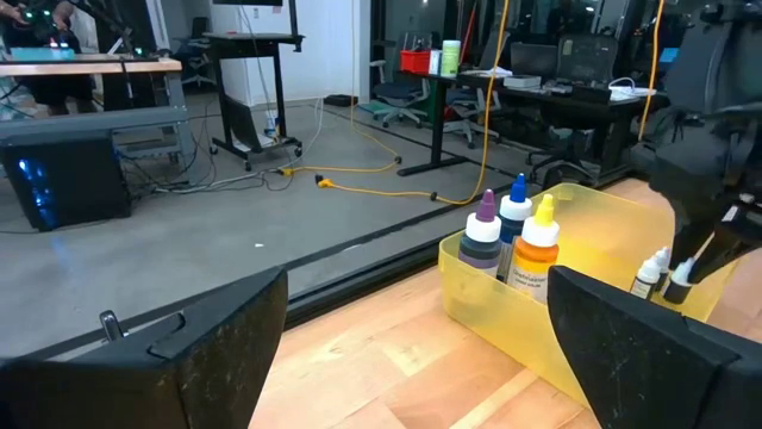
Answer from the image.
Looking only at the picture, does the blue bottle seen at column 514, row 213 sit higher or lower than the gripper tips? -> higher
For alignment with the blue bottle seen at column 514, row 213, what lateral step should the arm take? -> right 105 millimetres
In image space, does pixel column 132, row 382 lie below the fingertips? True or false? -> true
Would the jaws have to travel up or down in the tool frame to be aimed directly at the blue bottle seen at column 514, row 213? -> down
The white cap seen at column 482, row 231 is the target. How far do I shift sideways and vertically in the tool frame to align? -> right 68 millimetres / down 60 millimetres
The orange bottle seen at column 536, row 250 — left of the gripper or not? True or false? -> false
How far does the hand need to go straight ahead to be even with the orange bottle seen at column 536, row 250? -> 179 millimetres
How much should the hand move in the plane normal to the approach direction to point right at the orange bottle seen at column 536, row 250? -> right 109 millimetres / down 71 millimetres
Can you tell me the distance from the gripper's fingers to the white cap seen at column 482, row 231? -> 211 millimetres
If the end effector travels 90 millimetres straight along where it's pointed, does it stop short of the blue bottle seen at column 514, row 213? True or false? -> true
